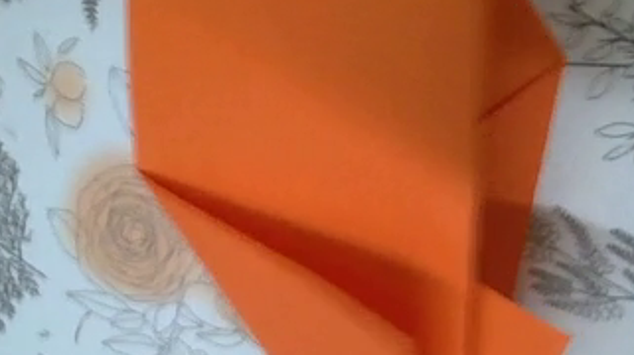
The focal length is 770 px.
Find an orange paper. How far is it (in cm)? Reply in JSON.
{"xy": [344, 66], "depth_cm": 15.4}
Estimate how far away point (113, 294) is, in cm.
21.6
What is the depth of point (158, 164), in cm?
19.1
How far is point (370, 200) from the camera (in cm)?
15.7
